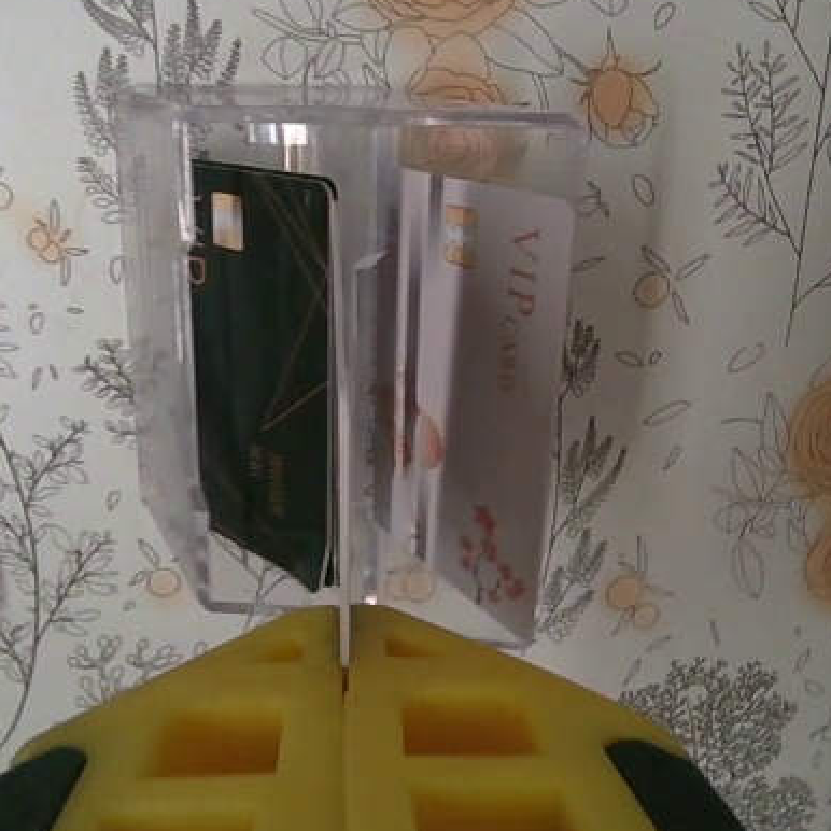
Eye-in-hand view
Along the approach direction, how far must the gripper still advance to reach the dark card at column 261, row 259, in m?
0.084 m.
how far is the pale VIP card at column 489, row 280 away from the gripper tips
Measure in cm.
7.9 cm.
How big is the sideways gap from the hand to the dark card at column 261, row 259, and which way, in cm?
Left: 1.4 cm.
